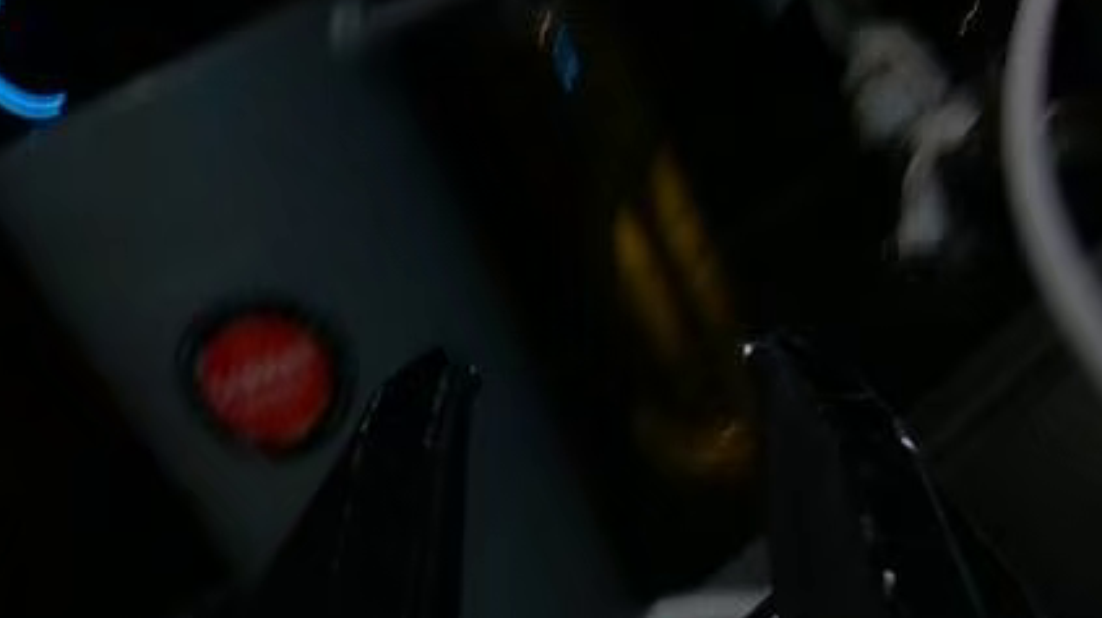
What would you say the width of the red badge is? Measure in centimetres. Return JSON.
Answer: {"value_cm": 3.5}
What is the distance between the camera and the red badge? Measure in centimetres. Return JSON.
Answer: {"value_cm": 26.0}
